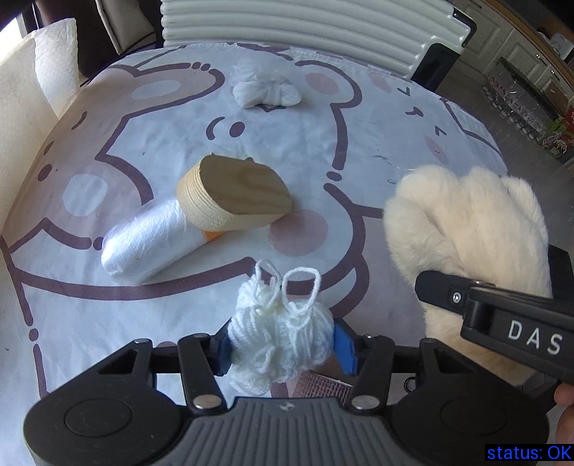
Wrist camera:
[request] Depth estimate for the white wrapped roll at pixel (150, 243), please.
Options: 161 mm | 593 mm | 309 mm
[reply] 161 mm
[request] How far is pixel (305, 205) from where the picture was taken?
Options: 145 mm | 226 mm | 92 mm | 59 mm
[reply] 226 mm
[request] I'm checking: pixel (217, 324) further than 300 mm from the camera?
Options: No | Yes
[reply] No
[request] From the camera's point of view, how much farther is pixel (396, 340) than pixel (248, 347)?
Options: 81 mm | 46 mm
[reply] 81 mm
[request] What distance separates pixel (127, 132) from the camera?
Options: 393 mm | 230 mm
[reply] 230 mm
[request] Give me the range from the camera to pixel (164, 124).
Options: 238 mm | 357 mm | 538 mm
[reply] 238 mm
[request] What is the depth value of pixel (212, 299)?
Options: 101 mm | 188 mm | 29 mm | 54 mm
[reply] 188 mm
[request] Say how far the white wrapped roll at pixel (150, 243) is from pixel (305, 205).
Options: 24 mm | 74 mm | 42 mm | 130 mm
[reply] 130 mm
